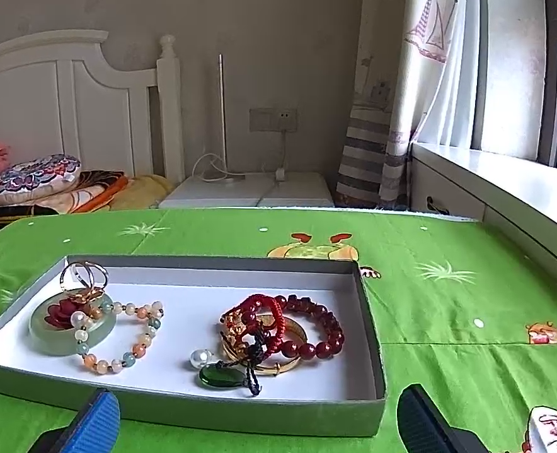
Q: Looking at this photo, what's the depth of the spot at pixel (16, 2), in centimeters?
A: 124
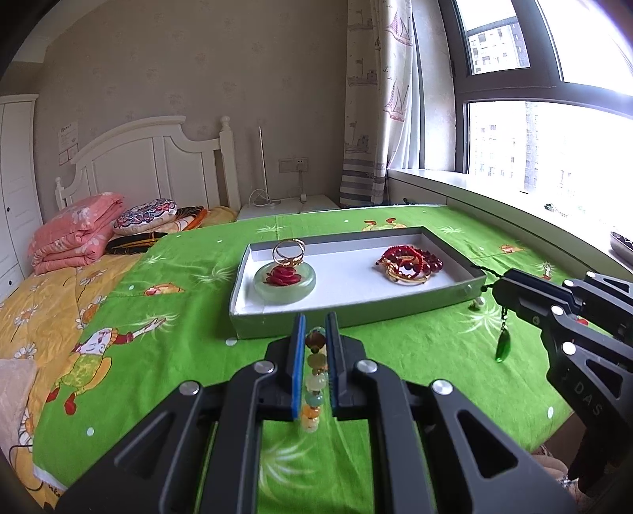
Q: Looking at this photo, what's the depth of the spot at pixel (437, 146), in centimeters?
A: 100
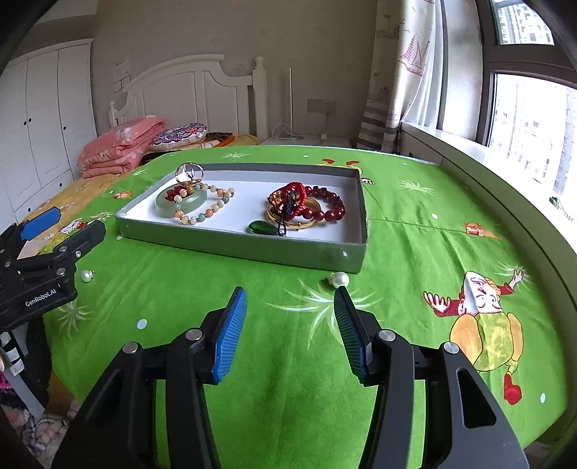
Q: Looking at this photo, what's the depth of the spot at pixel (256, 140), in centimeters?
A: 129
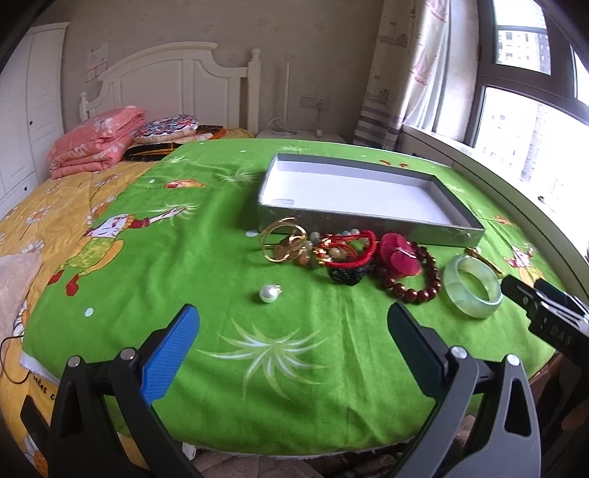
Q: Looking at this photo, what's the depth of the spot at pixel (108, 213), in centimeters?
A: 25
